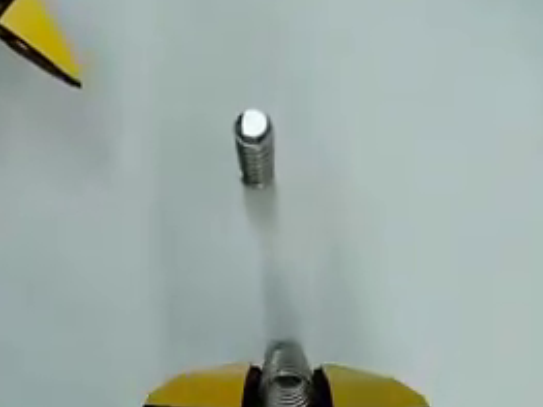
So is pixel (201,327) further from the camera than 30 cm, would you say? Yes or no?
no

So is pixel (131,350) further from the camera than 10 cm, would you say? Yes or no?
yes

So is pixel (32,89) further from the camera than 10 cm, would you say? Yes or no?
yes

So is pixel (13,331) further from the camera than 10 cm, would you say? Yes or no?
yes

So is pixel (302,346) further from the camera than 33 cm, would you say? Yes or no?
no

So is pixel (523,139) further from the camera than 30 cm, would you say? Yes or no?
no

